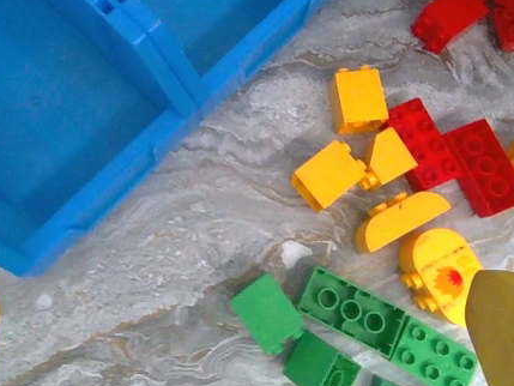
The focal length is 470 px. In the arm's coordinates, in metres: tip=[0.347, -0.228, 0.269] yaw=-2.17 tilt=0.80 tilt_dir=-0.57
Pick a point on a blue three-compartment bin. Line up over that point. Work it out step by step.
Blue three-compartment bin: pixel (181, 92)
Where the gripper would land: (241, 298)
Gap right in the image: about -0.036 m
Gap up in the image: about 0.122 m
Image right, in the arm's axes = (cos(yaw), sin(yaw)) = (cos(-2.17), sin(-2.17)) = (-0.564, -0.826)
Image up, in the arm's axes = (-sin(yaw), cos(yaw)) = (0.826, -0.564)
Move = gap right * image right + gap up * image up = -0.036 * (-0.564, -0.826) + 0.122 * (0.826, -0.564) = (0.121, -0.039) m
New position = tip + move = (0.347, -0.228) + (0.121, -0.039) = (0.468, -0.267) m
Length of the move = sqrt(0.121^2 + (-0.039)^2) = 0.127 m
Lined up before moving (within 0.02 m)? 0.127 >= 0.02, so no
